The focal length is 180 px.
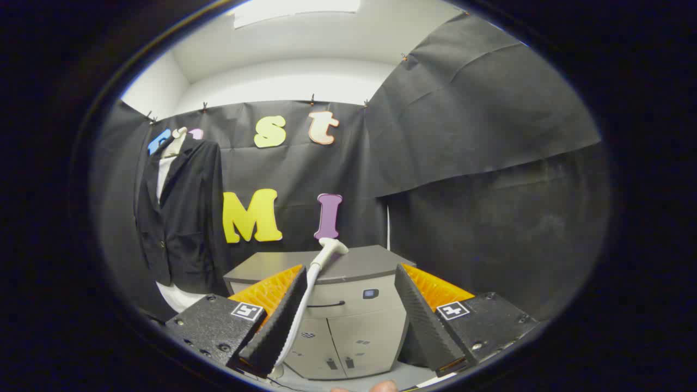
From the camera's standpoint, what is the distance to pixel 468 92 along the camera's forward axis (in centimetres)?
33.4

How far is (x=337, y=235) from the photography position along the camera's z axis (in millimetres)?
1047

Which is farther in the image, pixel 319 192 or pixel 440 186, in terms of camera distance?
pixel 319 192

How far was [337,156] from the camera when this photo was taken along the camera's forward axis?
3.396 feet

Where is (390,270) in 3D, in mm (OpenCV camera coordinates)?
(96, 215, 420)

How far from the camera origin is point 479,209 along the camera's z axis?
16.65 inches

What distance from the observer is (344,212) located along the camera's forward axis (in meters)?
1.053

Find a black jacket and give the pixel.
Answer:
[182,218]

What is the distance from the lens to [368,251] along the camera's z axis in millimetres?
641

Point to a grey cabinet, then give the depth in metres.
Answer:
[370,261], 0.511 metres

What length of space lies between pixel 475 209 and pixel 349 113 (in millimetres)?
1024

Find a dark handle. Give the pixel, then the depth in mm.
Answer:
(326,304), 372 mm

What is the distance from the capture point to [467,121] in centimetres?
37.7

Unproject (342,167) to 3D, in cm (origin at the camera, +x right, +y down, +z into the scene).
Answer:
(-6.3, -21.5, 102.5)

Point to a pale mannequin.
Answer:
(176, 145)

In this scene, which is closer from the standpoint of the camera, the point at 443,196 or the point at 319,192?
the point at 443,196

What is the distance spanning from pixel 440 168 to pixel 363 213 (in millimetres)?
613

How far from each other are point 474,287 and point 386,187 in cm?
65.4

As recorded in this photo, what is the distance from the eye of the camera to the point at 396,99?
2.278 ft

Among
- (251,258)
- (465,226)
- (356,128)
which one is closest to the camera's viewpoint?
(465,226)

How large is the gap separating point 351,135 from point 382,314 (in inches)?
42.40
